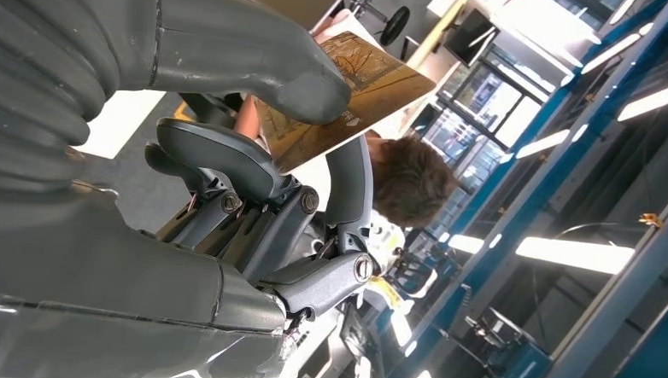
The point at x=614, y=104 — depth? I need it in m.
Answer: Depth: 3.567 m.
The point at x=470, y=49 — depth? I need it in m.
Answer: Depth: 2.661 m.
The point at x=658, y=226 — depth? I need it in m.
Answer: Depth: 1.882 m.
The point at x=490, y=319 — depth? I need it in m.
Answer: Depth: 2.007 m.
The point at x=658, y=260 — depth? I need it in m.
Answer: Depth: 1.868 m.
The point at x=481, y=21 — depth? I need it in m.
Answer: Depth: 2.628 m.
